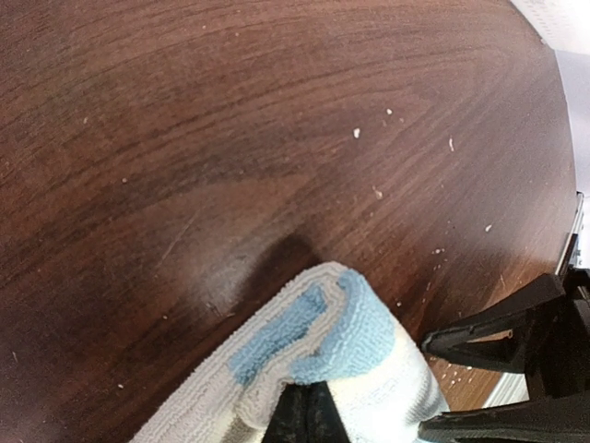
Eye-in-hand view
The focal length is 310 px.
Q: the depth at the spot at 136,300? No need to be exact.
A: 8 cm.
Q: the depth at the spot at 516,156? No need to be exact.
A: 20 cm.
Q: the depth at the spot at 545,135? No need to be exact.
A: 25 cm.
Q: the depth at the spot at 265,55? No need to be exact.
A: 9 cm.
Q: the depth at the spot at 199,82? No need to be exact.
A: 8 cm.
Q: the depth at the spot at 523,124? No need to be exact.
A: 21 cm.
